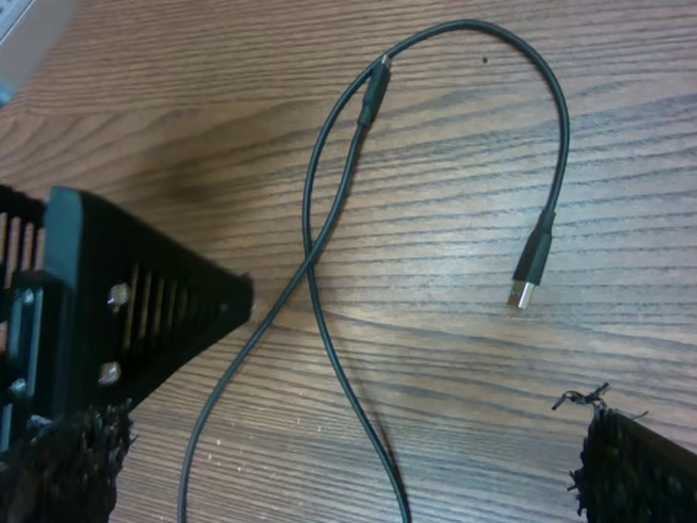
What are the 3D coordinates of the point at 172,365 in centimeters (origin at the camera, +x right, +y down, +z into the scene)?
(-5.6, 3.3, 15.1)

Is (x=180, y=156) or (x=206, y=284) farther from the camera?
(x=180, y=156)

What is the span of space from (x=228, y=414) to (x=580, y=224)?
0.217m

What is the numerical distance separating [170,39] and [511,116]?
8.94 inches

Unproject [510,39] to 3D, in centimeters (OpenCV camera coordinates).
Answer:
(8.4, -11.5, 24.1)

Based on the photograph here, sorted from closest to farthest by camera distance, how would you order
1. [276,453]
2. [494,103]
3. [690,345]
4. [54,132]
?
1. [690,345]
2. [494,103]
3. [276,453]
4. [54,132]

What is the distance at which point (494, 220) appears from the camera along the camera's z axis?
0.779 feet

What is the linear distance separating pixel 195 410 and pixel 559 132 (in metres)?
0.255

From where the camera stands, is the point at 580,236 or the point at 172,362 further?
the point at 580,236

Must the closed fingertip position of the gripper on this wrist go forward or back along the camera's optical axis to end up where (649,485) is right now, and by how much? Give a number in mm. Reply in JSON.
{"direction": "back", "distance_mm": 20}

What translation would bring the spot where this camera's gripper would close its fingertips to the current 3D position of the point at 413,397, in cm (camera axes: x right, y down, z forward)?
(3.2, 3.6, 14.8)

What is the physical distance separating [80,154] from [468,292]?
10.95 inches

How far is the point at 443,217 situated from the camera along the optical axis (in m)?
0.246

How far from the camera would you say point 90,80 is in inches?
13.07

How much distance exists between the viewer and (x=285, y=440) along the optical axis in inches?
10.36

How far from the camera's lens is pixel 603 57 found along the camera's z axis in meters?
0.227

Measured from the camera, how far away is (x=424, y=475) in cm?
23.8

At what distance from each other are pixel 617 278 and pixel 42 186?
14.57 inches

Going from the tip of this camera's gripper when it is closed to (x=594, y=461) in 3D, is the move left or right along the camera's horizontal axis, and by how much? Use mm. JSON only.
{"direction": "right", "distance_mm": 47}

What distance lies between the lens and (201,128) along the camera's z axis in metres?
0.298

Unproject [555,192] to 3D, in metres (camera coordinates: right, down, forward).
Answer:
(0.101, -0.034, 0.227)

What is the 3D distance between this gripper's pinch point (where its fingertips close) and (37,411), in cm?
7.7

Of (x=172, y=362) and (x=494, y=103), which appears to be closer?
(x=172, y=362)

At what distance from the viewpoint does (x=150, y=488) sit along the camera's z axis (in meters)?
0.288

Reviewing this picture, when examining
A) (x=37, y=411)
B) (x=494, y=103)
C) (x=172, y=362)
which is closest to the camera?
(x=37, y=411)

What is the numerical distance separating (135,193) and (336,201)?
14.2 centimetres

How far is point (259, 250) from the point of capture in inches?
10.95
